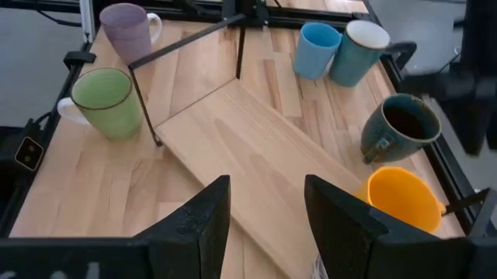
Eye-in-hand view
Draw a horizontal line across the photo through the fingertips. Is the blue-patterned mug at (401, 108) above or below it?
above
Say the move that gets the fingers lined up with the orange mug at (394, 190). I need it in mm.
right 190, then down 127
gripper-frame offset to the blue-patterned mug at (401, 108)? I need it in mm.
right 271, then down 50, then forward 354
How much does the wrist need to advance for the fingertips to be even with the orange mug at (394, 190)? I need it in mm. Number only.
200
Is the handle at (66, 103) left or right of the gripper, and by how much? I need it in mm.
left 287
